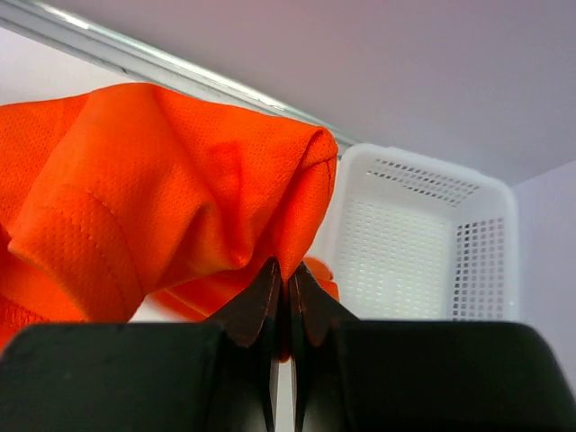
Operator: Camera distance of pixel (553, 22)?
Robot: Approx. 0.299m
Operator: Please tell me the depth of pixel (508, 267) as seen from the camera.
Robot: Approx. 0.471m
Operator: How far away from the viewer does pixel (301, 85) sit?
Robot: Approx. 0.499m
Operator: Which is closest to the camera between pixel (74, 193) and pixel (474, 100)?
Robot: Pixel (74, 193)
